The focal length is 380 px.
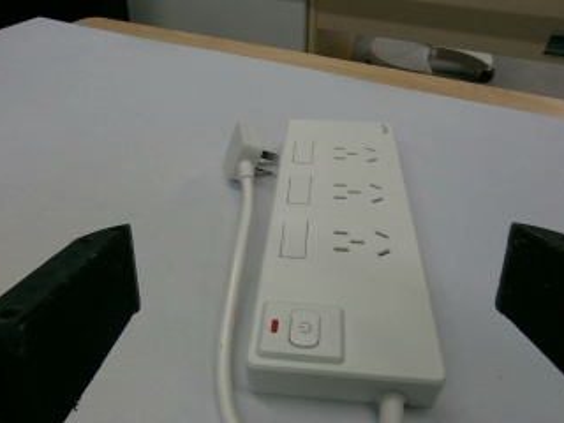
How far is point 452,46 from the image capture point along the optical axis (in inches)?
50.84

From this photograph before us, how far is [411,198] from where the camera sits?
278 millimetres

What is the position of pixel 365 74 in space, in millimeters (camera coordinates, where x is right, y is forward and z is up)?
(103, 471, 169)

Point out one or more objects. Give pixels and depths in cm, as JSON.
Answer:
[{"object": "plug", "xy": [247, 152], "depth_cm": 27.1}, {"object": "switch", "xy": [304, 332], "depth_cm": 17.1}]

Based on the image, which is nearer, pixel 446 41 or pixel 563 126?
pixel 563 126

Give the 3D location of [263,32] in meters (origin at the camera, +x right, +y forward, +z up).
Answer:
(-0.070, 1.454, 0.681)

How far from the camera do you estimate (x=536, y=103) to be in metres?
0.426

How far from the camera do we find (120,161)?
31.6 cm

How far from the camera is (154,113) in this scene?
0.375 m

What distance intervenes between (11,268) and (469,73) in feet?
6.473

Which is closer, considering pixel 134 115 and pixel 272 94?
pixel 134 115

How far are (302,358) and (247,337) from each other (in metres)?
0.043

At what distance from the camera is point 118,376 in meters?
0.184

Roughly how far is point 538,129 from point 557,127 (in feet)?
0.063

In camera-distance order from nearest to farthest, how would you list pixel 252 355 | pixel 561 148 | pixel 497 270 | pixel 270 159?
pixel 252 355 → pixel 497 270 → pixel 270 159 → pixel 561 148

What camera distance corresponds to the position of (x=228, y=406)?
16.9 centimetres

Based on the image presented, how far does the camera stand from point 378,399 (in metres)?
0.167

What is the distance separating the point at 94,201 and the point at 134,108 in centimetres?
14.4
